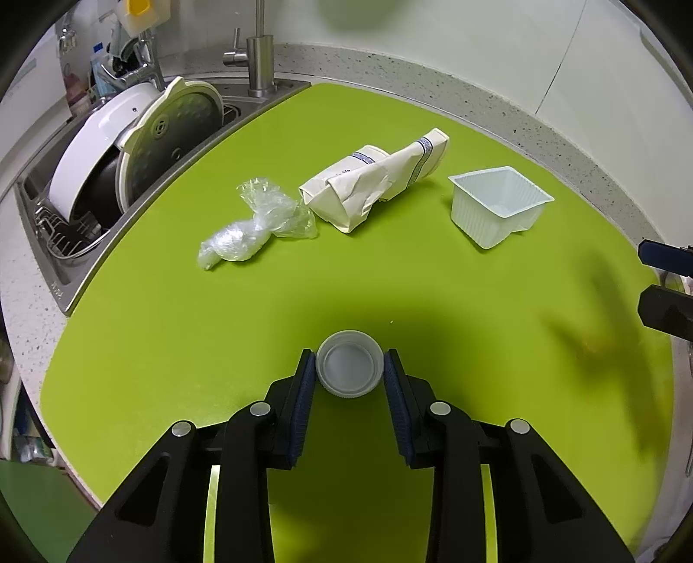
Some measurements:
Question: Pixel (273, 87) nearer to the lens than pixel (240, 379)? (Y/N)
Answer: N

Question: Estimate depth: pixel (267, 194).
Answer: 5.4 in

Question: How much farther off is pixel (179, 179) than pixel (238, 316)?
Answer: 1.7 in

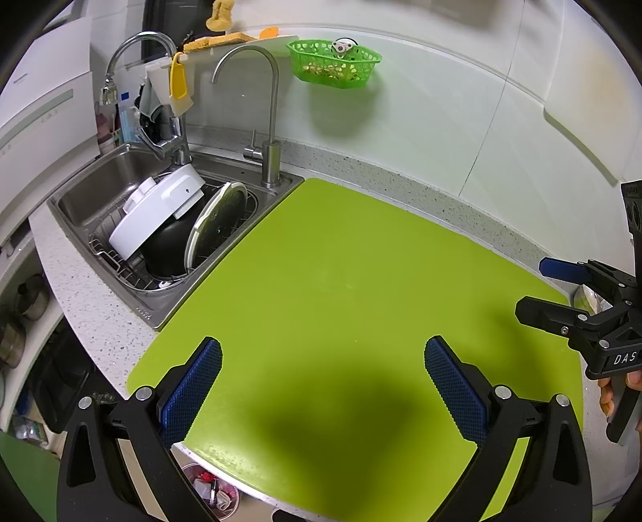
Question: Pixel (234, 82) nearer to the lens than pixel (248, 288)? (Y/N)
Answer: N

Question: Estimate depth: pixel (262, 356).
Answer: 9.7 in

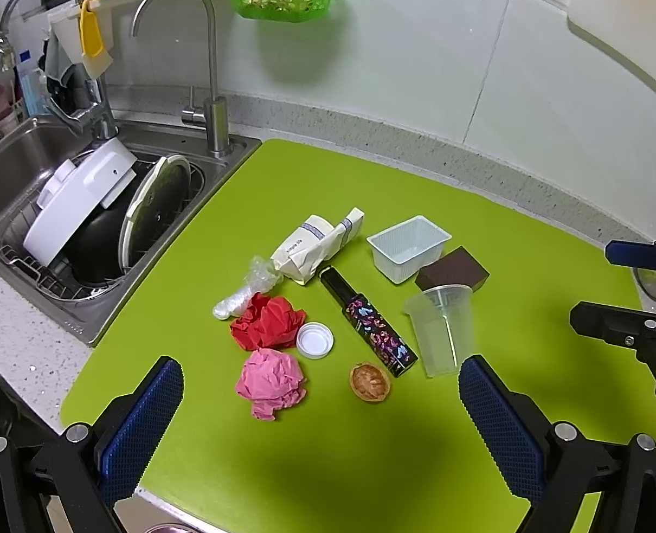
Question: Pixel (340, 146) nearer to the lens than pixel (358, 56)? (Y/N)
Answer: N

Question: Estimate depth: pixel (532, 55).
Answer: 12.7 in

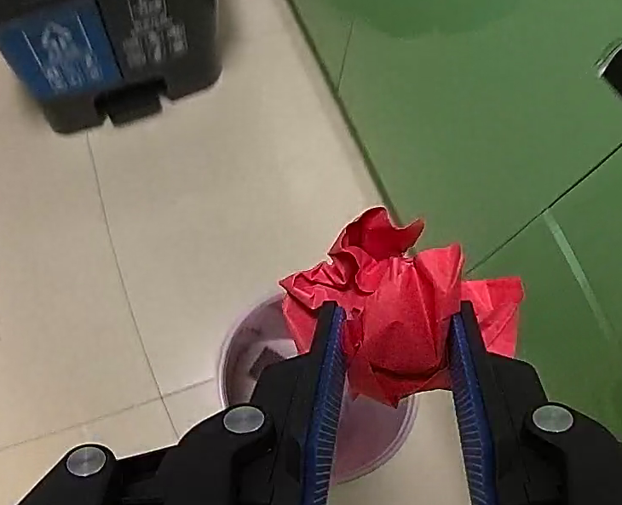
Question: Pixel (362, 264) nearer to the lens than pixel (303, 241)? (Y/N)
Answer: Y

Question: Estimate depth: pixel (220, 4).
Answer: 39.6 in

